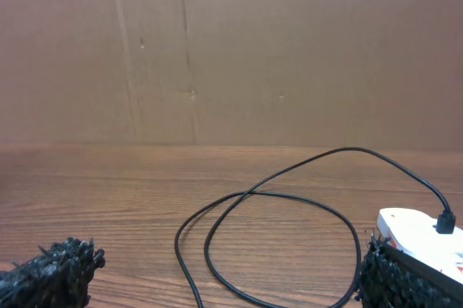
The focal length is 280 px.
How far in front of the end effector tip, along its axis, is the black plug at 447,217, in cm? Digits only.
15.2
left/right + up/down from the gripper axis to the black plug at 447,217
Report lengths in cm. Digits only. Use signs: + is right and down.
21.3, 10.2
